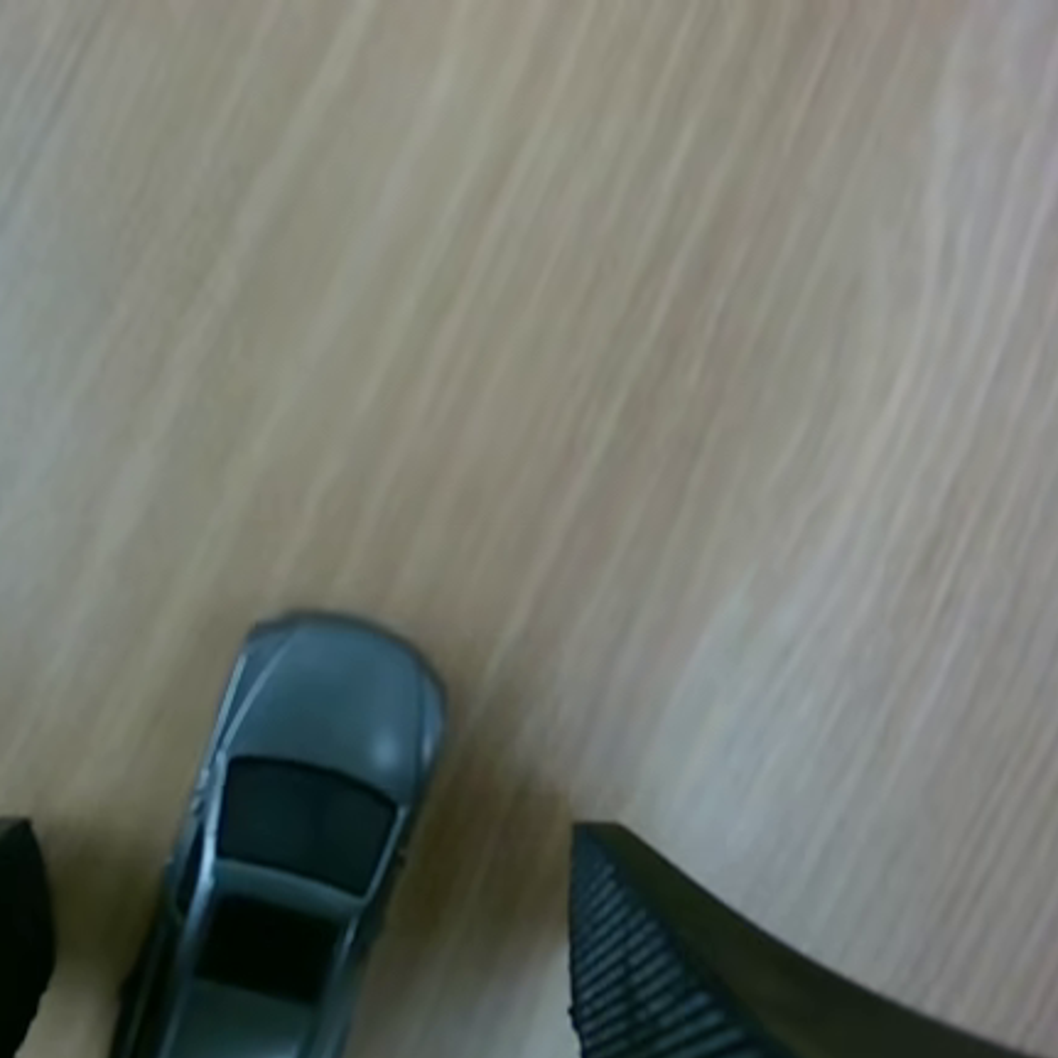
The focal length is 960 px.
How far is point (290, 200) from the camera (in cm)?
11.3
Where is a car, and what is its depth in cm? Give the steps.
Position in the image: (239, 995)
Endpoints: (171, 864), (377, 931)
Apparent size = √((377 − 171)² + (931 − 864)²) = 217 px
True size ≈ 2.4 cm
Distance from the camera = focal length × true size ÷ apparent size = 960 × 2.4 ÷ 217 = 10.6 cm
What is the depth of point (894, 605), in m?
0.122
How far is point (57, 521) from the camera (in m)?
0.112
